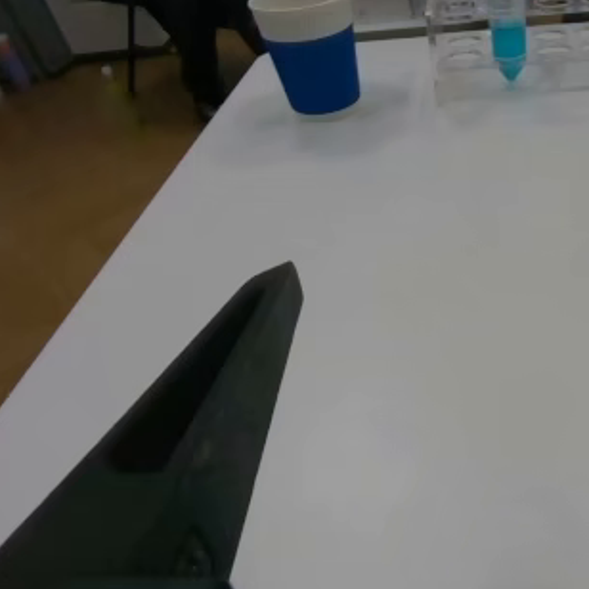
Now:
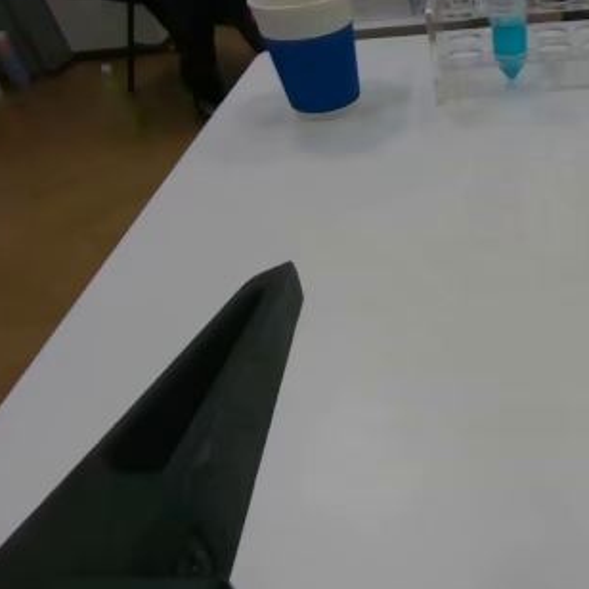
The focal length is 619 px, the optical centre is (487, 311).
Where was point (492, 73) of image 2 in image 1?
[492, 75]
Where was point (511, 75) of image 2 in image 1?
[511, 77]
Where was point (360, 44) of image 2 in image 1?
[360, 46]
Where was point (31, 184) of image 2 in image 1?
[32, 186]
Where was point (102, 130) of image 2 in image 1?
[102, 133]
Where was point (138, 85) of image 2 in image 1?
[139, 87]
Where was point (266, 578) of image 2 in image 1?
[266, 576]
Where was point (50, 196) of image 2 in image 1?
[51, 197]
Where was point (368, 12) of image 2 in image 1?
[368, 14]
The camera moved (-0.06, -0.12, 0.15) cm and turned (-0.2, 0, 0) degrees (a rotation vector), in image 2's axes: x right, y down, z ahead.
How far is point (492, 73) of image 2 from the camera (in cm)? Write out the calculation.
In image 1: (492, 75)
Lens distortion: small
Without the rotation = (492, 75) rotated by (0.2, 0, 0) degrees = (492, 73)
Disparity in x = 492 - 492 = 0 px, too small to triangulate
Estimated depth ≈ 51.6 cm
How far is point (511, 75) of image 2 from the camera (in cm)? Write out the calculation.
In image 1: (511, 77)
Lens distortion: small
Without the rotation = (511, 77) rotated by (0.2, 0, 0) degrees = (511, 75)
Disparity in x = 511 - 511 = 0 px, too small to triangulate
Estimated depth ≈ 51.0 cm
